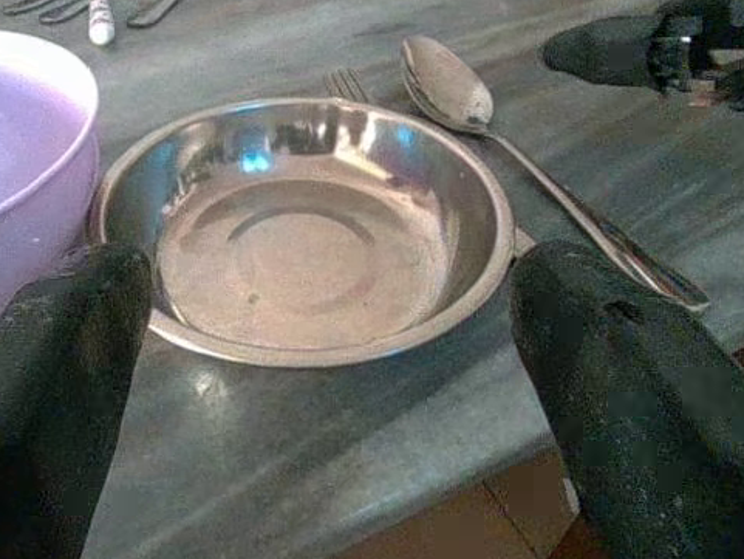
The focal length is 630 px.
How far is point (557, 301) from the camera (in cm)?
8.6
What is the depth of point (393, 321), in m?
0.211
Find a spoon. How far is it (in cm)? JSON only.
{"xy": [443, 84], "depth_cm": 32.4}
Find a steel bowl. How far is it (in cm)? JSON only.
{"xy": [314, 231], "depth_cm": 24.5}
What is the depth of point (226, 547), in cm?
15.8
